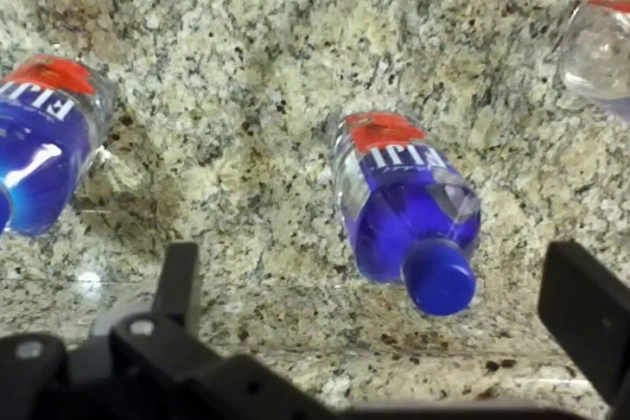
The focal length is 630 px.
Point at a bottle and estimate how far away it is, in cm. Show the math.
Position in the image: (408, 202)
Opposite edges: (344, 224), (478, 201)
Size in the image = √((478 - 344)² + (224 - 201)²) = 136 px
Real size ≈ 7.0 cm
Distance from the camera = focal length · real size / size in the image = 630 · 7.0 / 136 = 32.4 cm
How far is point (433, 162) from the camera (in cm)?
34.1
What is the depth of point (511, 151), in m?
0.448
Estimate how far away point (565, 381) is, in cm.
39.6
